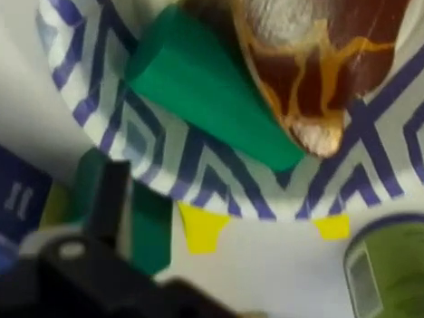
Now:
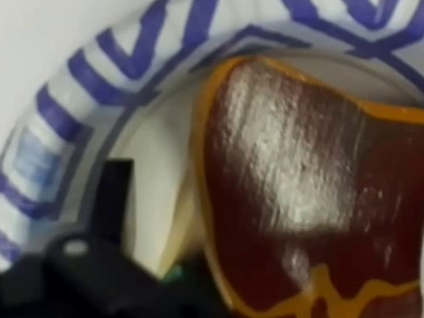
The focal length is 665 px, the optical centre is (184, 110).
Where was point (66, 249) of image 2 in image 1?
on the gripper
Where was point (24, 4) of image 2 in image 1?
out of view
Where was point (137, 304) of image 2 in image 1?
on the gripper
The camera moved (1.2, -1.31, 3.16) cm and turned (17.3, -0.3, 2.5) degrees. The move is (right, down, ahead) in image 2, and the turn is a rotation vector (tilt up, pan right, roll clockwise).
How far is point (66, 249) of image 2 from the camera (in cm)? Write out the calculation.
Match in image 1: it moves with the camera, so can't triangulate
Depth by eye: about 11.4 cm
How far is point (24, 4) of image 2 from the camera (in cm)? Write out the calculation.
Match in image 1: out of view, so can't triangulate
Depth by eye: about 16.7 cm
